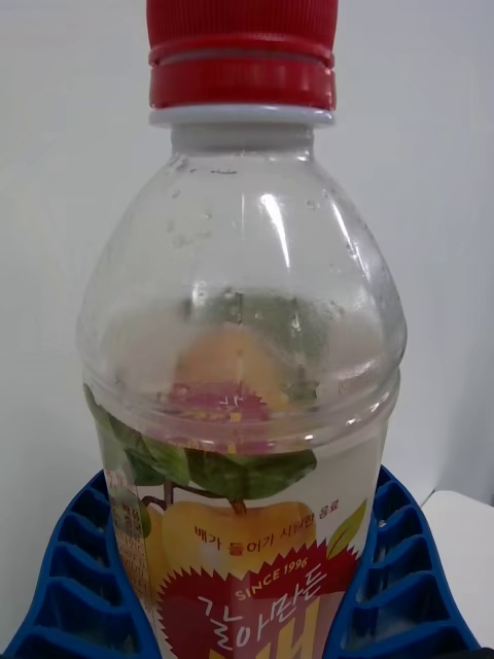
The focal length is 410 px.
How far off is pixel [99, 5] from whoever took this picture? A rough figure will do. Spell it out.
nineteen centimetres

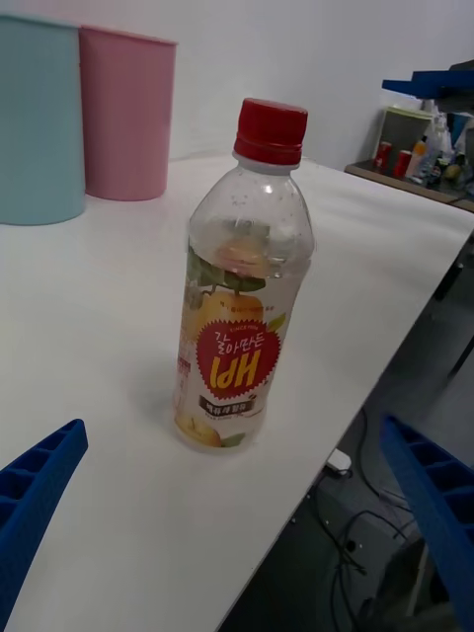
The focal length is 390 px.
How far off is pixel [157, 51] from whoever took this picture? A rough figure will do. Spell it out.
fifty-two centimetres

